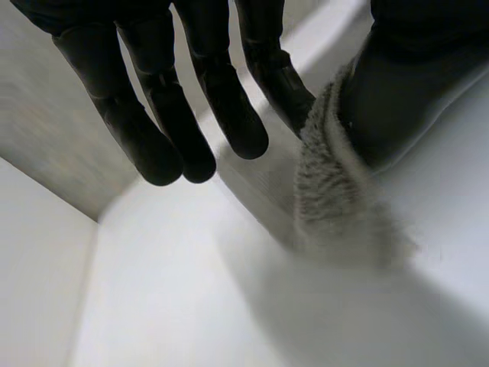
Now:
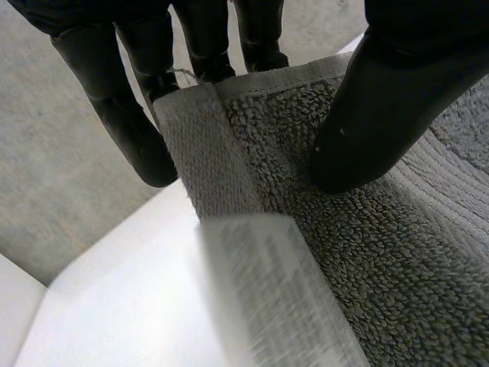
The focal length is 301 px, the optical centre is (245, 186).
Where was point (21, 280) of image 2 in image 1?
[79, 216]
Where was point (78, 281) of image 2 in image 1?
[122, 214]
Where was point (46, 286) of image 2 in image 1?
[96, 221]
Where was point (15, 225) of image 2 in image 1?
[67, 175]
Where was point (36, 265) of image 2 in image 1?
[87, 206]
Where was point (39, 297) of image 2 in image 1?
[94, 228]
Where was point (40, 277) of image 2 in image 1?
[91, 215]
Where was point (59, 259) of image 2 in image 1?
[104, 201]
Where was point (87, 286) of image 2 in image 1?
[130, 216]
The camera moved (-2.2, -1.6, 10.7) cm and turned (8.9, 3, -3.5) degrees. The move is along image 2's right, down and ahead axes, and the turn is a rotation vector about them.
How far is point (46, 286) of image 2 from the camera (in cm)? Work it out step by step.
Match in image 1: (96, 221)
Lens distortion: small
With the camera's turn undone = (96, 221) rotated by (-8.9, -3, 3.5) degrees = (68, 261)
Disparity in y = 261 - 286 = -25 px
Pixels from centre = 261 - 186 = 75 px
Depth = (focal length * move down - pixels from centre * move ahead) / disparity = (301 * (-1.6) - 75 * 10.7) / (-25) = (-481.6 - 802.5) / (-25) = -1284.1 / (-25) = 51.4 cm
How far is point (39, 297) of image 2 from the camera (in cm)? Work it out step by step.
Match in image 1: (94, 228)
Lens distortion: small
With the camera's turn undone = (94, 228) rotated by (-8.9, -3, 3.5) degrees = (64, 269)
Disparity in y = 269 - 297 = -28 px
Pixels from centre = 269 - 186 = 83 px
Depth = (focal length * move down - pixels from centre * move ahead) / disparity = (301 * (-1.6) - 83 * 10.7) / (-28) = (-481.6 - 888.1) / (-28) = -1369.7 / (-28) = 48.9 cm
